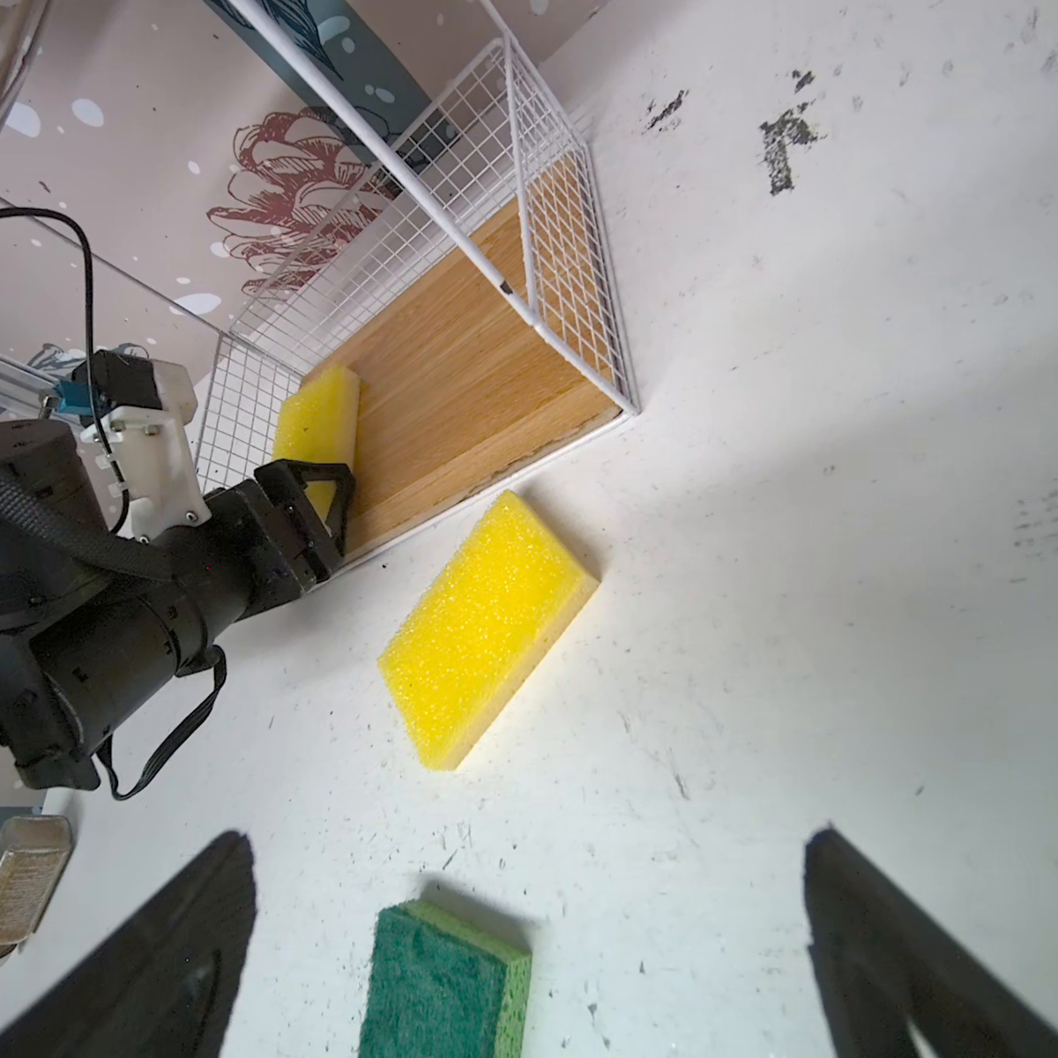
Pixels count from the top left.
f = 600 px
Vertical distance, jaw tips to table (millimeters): 140
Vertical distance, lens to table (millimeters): 223
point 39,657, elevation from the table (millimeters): 160
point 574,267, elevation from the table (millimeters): 17
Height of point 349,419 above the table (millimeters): 21
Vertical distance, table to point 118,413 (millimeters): 152
